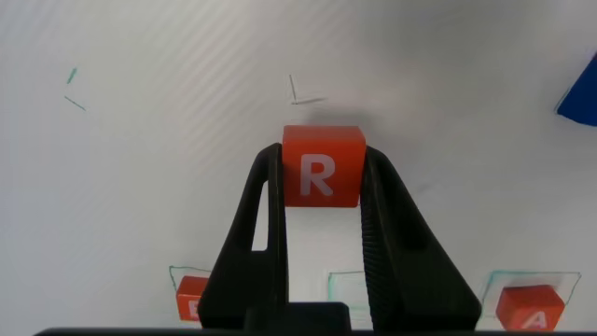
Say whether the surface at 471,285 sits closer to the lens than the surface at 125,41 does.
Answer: No
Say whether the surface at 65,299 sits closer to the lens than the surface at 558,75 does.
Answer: No
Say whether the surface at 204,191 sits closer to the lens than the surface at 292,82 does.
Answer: No
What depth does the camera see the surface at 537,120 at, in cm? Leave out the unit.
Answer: 14.1
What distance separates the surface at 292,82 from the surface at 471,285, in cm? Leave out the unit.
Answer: 18.0
